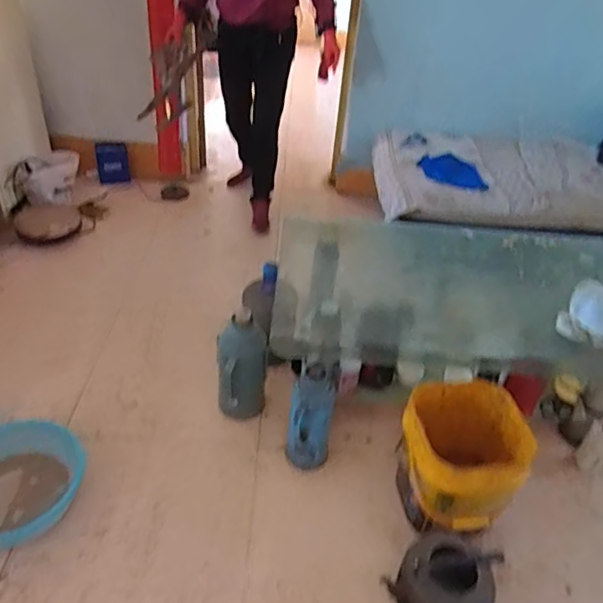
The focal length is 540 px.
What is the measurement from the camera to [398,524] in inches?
61.88

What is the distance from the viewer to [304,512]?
159.8 centimetres

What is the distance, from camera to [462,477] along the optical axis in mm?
1411

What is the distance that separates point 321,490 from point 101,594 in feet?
2.165

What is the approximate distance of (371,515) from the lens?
160.2 cm

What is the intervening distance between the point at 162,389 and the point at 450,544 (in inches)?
43.79

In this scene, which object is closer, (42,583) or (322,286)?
(42,583)

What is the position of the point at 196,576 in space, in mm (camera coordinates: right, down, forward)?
(-275, 719, 1416)

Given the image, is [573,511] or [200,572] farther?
[573,511]

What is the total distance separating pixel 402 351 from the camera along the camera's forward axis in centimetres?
166.3

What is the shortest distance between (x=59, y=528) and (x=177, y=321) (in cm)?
100.9

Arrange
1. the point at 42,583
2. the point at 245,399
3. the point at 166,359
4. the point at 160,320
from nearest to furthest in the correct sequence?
1. the point at 42,583
2. the point at 245,399
3. the point at 166,359
4. the point at 160,320

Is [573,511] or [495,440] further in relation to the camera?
[573,511]

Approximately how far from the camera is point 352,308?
1.895 m

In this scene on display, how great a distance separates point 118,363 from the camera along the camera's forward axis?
6.569 feet

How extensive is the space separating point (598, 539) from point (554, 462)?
0.900ft

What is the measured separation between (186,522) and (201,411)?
42.3 cm

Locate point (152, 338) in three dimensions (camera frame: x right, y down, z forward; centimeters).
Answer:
(-59.8, 15.0, 217.8)

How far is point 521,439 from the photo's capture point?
1.481 meters

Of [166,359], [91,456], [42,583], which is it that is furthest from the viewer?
[166,359]

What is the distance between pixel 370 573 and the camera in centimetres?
143.0

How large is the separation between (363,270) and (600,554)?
113.4 cm

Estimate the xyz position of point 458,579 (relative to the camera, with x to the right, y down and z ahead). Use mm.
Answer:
(361, 639, 1247)
